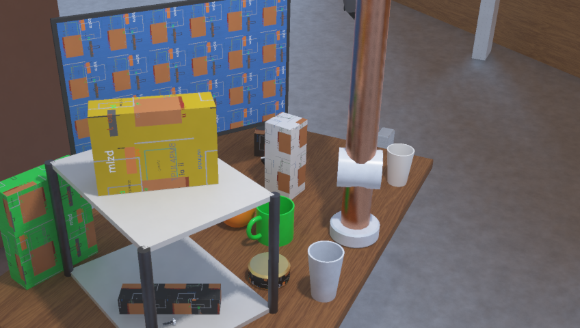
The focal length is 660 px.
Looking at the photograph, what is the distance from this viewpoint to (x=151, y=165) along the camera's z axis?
111.4 cm

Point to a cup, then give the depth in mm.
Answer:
(399, 163), 1635 mm

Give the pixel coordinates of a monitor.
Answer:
(176, 59)

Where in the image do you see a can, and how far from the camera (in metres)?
(261,270), 1.309 metres

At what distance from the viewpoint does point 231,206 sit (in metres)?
1.101

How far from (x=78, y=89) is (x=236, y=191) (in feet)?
1.436

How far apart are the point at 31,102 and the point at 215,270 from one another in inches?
54.88

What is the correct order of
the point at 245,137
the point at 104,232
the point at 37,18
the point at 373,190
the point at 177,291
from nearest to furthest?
the point at 177,291 < the point at 104,232 < the point at 373,190 < the point at 245,137 < the point at 37,18

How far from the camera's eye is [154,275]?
4.365 feet

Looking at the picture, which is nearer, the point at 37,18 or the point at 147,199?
the point at 147,199

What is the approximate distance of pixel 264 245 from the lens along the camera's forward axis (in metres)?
1.443

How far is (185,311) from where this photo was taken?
4.024 ft

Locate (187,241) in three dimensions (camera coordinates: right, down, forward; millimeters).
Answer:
(-221, 168, 1433)

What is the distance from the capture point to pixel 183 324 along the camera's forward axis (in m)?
1.209

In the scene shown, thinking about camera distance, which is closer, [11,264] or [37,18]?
[11,264]

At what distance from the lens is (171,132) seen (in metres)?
1.094

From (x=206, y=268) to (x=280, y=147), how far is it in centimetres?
35.1

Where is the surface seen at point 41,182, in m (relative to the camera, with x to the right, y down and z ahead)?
(-0.464, 0.034, 1.239)

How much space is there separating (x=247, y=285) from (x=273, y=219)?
0.223 meters

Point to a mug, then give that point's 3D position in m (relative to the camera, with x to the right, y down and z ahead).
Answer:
[263, 223], at (-0.056, 0.126, 1.418)

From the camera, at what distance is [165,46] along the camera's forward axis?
140.2 cm
